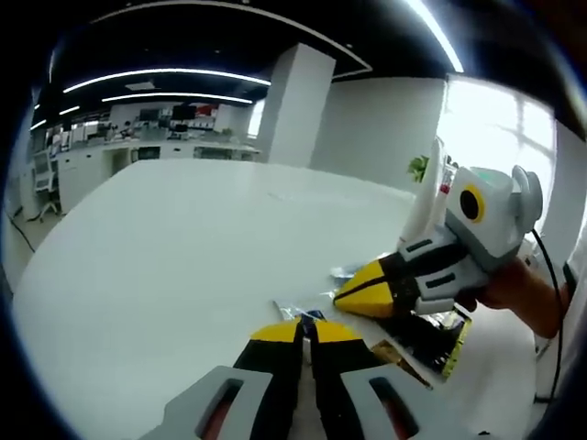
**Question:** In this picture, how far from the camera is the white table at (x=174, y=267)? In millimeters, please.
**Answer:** 135 millimeters.

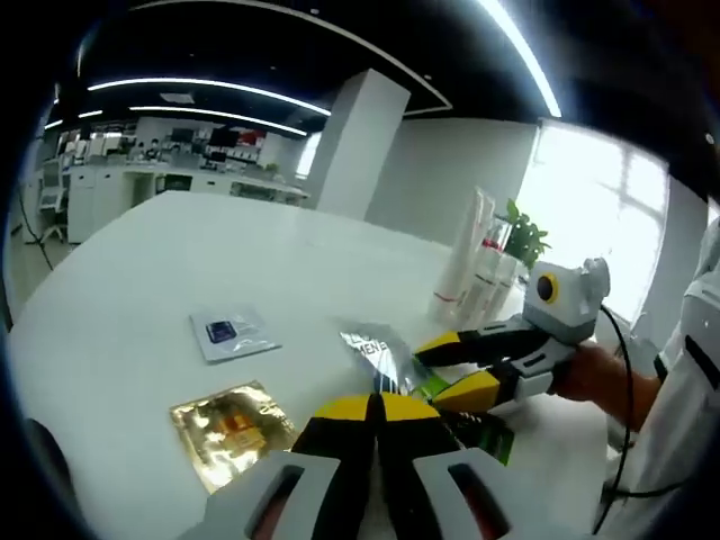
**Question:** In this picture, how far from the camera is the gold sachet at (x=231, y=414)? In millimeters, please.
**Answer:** 100 millimeters.

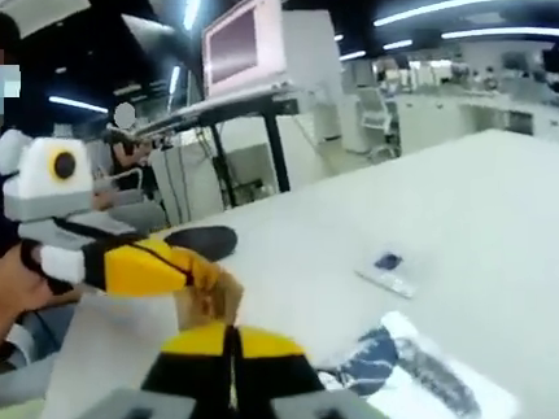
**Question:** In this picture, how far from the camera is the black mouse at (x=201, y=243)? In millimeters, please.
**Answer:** 291 millimeters.

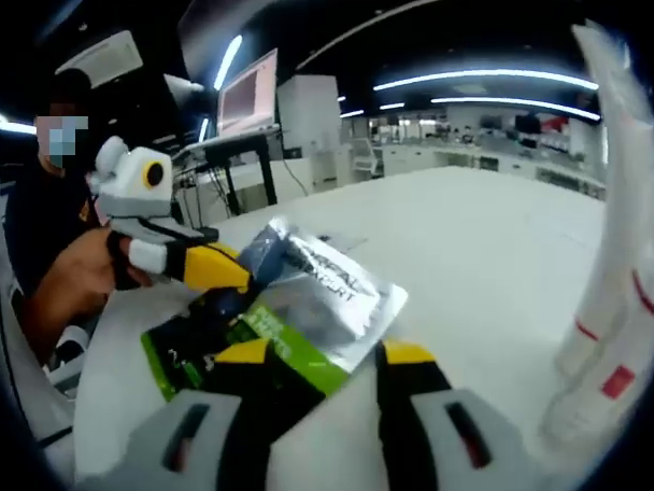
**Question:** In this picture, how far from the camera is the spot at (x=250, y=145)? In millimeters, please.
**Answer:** 595 millimeters.

